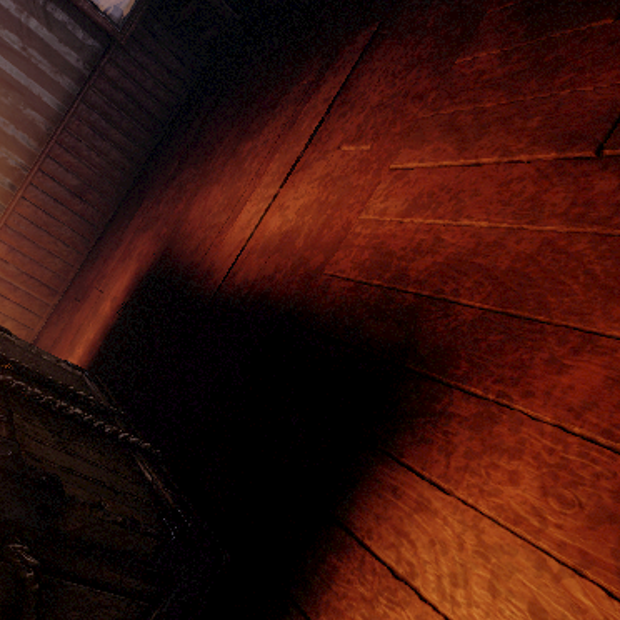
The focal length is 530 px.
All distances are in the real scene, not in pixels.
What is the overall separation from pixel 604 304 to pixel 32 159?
504cm

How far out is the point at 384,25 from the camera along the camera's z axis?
9.98 feet

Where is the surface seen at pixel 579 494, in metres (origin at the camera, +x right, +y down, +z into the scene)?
(0.54, 0.38, 1.17)

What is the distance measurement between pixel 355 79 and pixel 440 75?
0.67 m

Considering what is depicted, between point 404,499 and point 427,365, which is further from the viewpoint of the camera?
point 427,365

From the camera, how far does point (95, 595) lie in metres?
1.45

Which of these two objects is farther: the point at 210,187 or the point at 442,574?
the point at 210,187

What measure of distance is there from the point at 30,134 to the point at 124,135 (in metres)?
0.89

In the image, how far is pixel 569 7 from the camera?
2065 mm

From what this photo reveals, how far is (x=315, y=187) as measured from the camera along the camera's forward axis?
8.64ft

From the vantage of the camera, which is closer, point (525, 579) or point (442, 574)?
point (525, 579)

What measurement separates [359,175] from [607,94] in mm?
932

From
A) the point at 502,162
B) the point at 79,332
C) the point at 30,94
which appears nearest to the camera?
the point at 502,162

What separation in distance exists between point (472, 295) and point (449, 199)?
1.46 feet

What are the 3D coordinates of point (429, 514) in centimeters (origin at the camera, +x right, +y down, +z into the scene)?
(28, 51, 135)

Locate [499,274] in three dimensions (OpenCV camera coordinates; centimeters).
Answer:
(51, -9, 162)

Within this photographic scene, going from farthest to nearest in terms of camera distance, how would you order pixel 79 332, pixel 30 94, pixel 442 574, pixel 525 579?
1. pixel 30 94
2. pixel 79 332
3. pixel 442 574
4. pixel 525 579

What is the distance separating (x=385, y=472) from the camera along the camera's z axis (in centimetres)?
149

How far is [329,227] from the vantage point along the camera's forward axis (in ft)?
7.76

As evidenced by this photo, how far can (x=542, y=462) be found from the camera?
4.10 feet

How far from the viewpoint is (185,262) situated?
329 cm

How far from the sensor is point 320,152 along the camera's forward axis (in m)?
2.79

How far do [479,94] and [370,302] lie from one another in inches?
34.6
